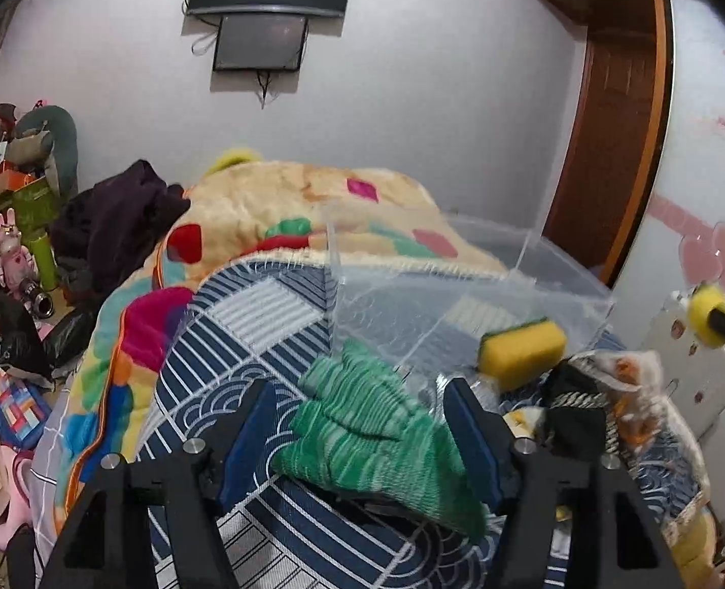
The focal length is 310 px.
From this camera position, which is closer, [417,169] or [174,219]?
[174,219]

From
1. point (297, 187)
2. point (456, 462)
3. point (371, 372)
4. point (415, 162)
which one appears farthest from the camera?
point (415, 162)

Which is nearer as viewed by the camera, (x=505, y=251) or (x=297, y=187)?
(x=505, y=251)

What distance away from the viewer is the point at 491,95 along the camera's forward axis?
1.469m

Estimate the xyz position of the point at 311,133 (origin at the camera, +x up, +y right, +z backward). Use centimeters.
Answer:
(78.6, -24.8, -136.2)

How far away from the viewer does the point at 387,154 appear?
60.83 inches

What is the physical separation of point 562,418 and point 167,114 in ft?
5.391

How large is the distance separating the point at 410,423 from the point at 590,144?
2347mm

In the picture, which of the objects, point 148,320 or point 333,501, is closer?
point 333,501

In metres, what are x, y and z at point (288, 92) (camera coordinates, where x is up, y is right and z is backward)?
(0.947, -0.344, -1.210)

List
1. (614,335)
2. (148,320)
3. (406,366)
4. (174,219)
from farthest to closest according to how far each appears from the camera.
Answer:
(174,219) > (148,320) > (614,335) > (406,366)

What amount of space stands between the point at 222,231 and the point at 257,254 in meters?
0.287

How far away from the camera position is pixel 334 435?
0.427 feet

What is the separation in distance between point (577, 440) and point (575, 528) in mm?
88

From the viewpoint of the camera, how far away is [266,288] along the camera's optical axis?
0.896ft

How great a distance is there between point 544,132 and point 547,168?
289 millimetres

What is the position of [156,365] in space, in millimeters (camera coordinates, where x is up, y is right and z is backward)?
(-92, -276, -343)

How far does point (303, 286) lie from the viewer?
286 mm

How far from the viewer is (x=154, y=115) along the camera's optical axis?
1036mm

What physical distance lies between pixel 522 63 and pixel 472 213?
3.672 ft

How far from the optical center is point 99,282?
50.0 cm

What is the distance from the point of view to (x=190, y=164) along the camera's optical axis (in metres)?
1.242

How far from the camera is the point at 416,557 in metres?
0.106
